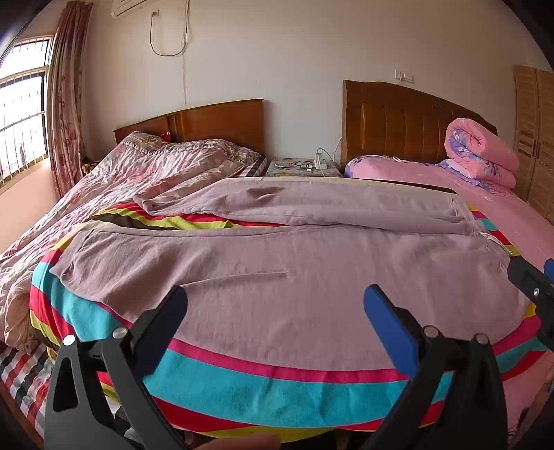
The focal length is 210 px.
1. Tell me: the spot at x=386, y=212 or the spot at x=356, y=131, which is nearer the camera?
the spot at x=386, y=212
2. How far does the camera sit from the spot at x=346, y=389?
151 millimeters
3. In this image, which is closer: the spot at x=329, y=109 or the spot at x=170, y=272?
the spot at x=170, y=272
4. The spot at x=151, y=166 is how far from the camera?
1318 millimeters
